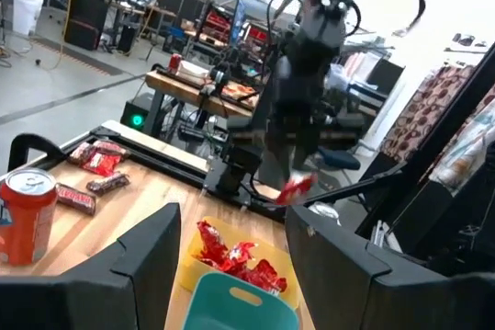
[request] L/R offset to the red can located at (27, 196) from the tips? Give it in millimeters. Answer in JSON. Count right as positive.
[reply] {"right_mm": -227}
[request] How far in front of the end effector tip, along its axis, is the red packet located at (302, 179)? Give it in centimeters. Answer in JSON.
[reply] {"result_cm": 25.9}
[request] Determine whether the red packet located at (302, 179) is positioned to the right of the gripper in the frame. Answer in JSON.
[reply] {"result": true}
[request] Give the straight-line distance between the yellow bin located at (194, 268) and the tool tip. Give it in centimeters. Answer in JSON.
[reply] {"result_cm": 36.8}
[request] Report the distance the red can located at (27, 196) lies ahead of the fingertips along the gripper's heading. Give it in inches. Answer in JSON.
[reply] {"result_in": 8.6}
